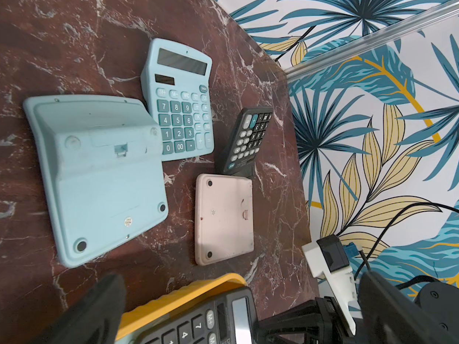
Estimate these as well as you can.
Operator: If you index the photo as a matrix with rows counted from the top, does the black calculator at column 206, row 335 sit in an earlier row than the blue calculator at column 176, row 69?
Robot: No
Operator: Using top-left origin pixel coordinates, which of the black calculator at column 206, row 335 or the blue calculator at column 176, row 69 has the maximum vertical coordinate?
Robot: The black calculator
